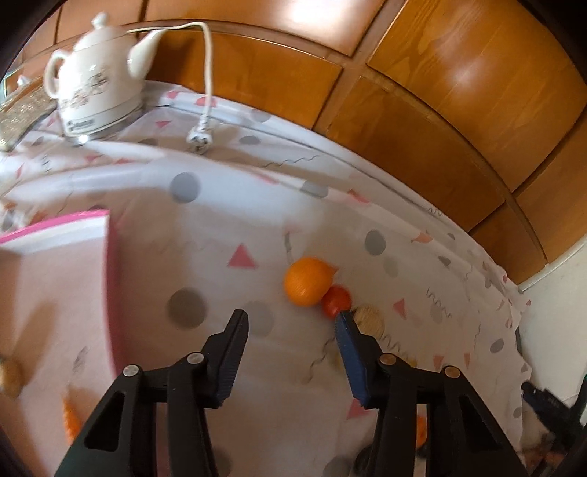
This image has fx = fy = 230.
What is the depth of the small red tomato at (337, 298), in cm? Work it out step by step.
Actual span ≈ 2.8 cm
Opposite edges: (321, 308), (349, 292)
Apparent span = √((349 − 321)² + (308 − 292)²) = 32 px
Depth = focal length × actual span / apparent span = 230 × 2.8 / 32 = 20.1 cm
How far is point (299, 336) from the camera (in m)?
0.18
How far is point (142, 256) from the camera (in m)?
0.16
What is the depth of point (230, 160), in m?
0.25
